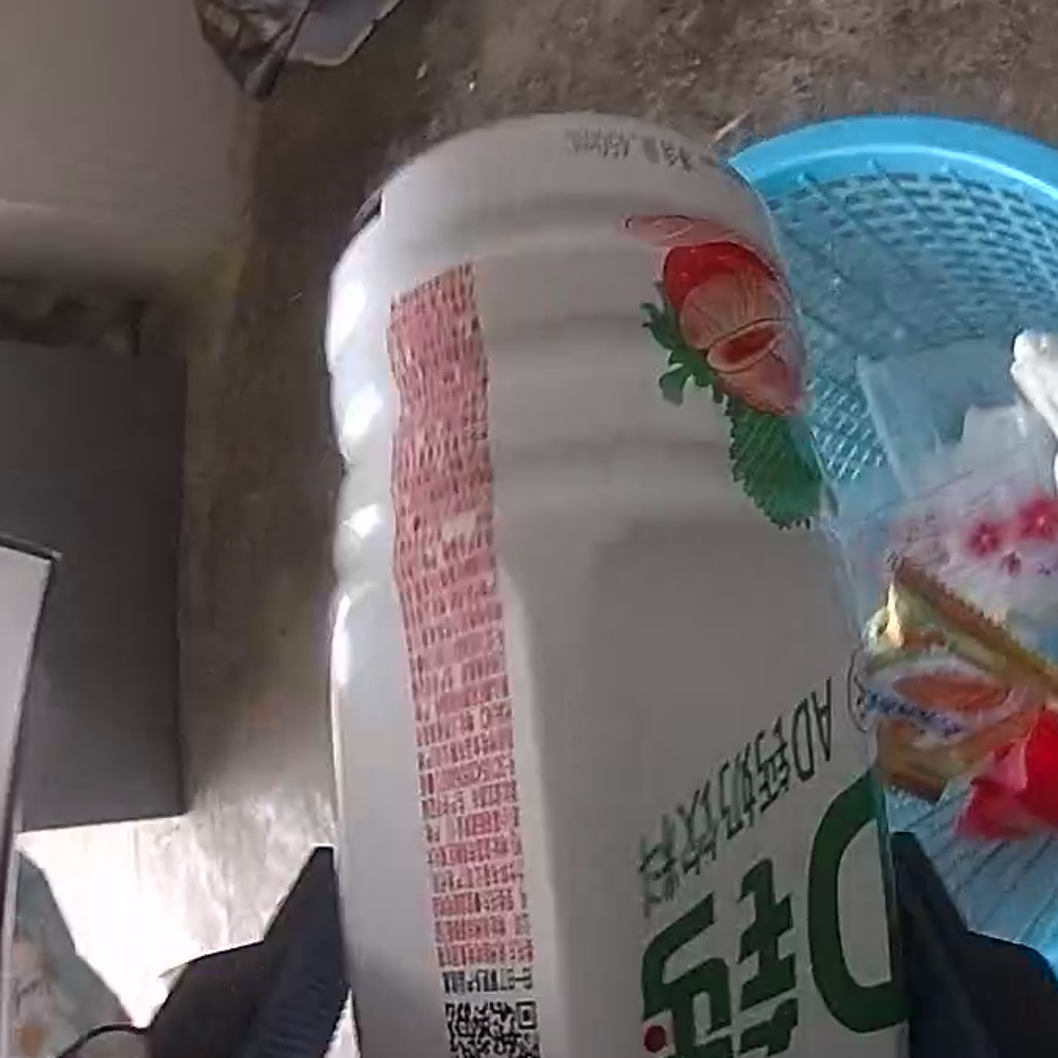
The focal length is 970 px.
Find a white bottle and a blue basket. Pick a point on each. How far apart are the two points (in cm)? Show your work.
White bottle: at (628, 1000), depth ≈ 7.8 cm
Blue basket: at (915, 228), depth ≈ 26.6 cm
Offset across the image ≈ 17.9 cm
Depth offset = 26.6 − 7.8 = 18.8 cm
Total distance = √(offset across the image² + depth offset²) = √(17.9² + 18.8²) = 26.0 cm
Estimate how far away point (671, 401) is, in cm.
9.1
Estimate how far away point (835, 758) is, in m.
0.089
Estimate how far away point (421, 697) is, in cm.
8.8
